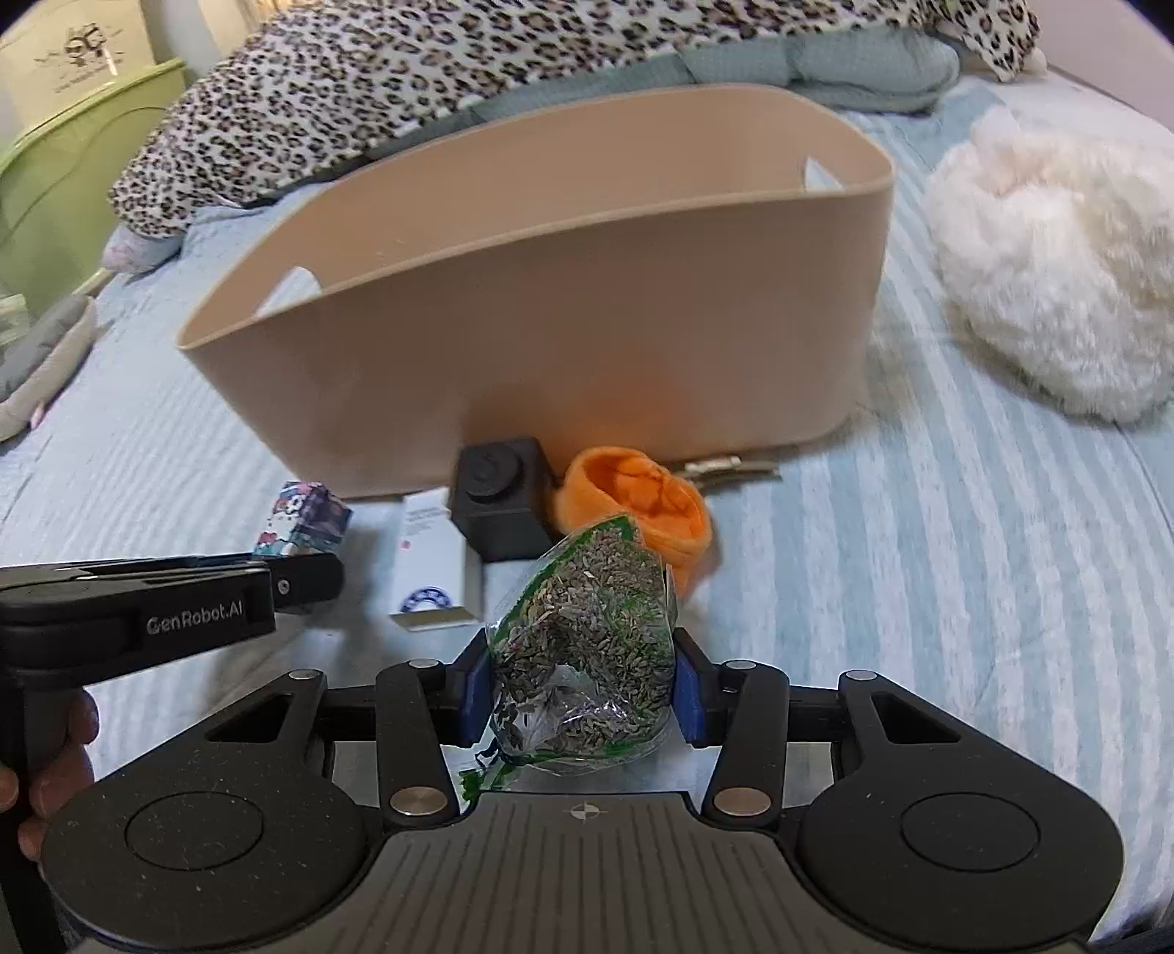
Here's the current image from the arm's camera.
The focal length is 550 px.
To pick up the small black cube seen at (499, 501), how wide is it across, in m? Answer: approx. 0.037 meters
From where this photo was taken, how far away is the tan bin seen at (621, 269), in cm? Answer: approx. 14.5 centimeters
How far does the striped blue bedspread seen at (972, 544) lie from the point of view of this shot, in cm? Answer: approx. 17.7 centimeters
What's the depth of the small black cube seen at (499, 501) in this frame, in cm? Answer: approx. 19.3 centimeters
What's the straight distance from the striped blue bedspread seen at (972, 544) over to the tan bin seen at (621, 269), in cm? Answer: approx. 16.7 centimeters
